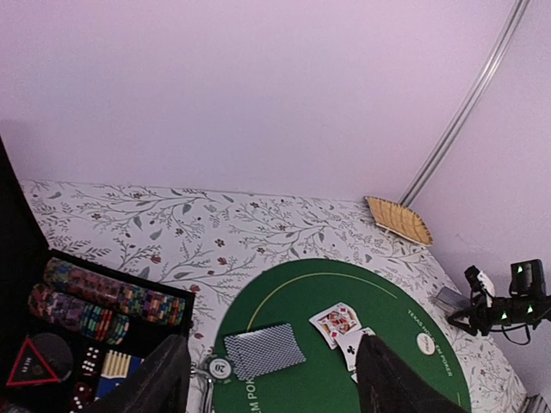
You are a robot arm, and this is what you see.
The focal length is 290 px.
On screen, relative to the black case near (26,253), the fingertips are lower.
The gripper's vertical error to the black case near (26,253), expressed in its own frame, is 8cm down.
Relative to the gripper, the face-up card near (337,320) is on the right.
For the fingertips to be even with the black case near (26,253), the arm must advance 15cm.
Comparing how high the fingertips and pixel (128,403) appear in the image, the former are higher.
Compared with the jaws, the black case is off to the left.
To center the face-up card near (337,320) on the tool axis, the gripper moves 10cm to the right and 27cm down.
